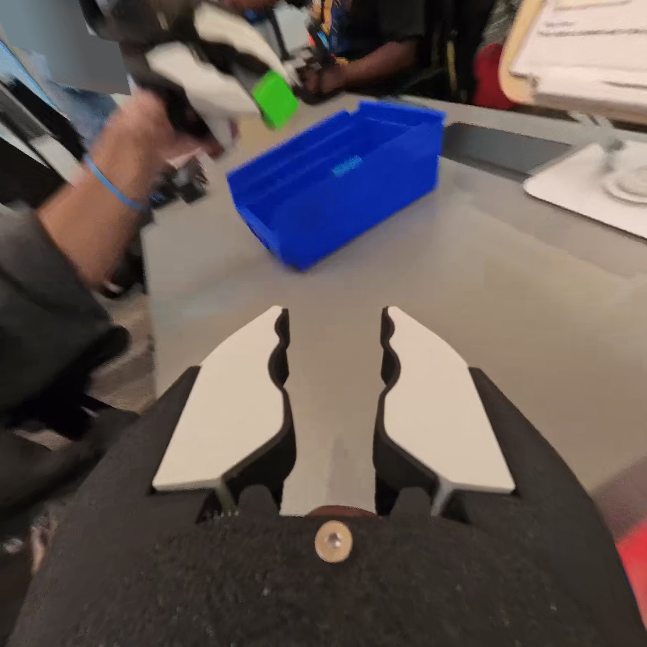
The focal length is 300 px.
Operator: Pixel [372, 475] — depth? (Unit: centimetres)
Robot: 24.6 cm
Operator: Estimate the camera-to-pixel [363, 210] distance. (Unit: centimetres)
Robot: 44.0 cm
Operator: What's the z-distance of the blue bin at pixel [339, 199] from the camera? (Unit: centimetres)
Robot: 40.8 cm
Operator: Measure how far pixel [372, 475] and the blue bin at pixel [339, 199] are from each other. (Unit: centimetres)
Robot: 33.5 cm
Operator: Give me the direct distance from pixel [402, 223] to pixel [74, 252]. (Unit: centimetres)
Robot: 42.0 cm
